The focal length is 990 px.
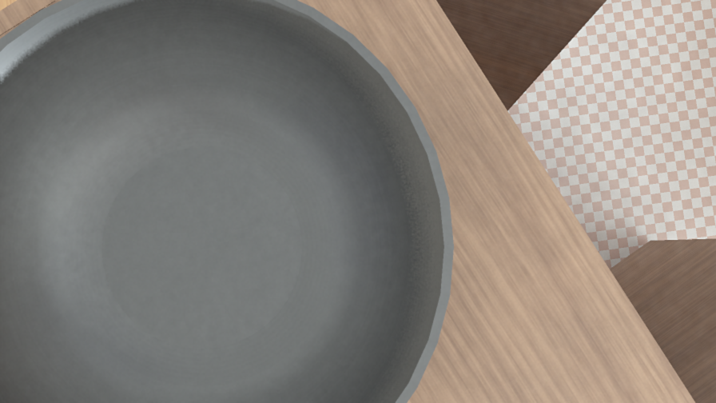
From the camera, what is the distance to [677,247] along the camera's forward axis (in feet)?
2.44

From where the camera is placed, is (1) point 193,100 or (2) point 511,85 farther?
(2) point 511,85

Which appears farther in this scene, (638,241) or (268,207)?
(638,241)

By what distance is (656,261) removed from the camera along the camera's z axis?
0.75 m

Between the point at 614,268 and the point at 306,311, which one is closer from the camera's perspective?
the point at 306,311

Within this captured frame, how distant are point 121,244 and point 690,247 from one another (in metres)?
0.48

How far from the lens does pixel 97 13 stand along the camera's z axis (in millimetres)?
320

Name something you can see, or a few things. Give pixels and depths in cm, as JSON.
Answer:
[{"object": "bowl", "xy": [212, 209], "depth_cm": 35.3}]

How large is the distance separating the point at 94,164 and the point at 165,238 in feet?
0.12

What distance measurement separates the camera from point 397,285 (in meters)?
0.33

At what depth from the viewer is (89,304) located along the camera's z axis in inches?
13.83

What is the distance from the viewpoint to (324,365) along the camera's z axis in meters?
0.34

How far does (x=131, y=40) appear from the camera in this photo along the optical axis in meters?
0.33

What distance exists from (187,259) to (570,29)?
0.28 m

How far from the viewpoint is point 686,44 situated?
2.833 ft

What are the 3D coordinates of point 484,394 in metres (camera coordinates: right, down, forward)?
(0.045, 0.069, 0.351)

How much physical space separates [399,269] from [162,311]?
0.09 meters

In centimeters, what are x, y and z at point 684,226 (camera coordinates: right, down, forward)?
(28.4, 2.2, 85.6)
